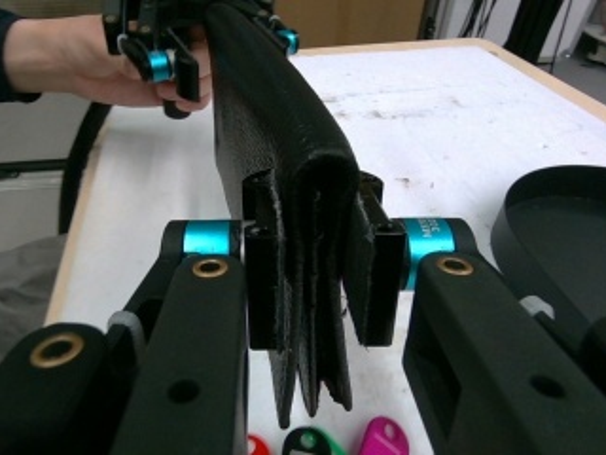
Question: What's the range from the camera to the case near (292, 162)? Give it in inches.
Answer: 3.5

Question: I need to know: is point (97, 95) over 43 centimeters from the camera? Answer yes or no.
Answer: No

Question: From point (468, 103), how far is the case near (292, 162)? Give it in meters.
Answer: 0.436

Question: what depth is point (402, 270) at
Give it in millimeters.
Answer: 89

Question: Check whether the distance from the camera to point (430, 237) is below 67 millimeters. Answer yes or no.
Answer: No

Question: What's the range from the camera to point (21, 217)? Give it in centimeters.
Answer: 135.7

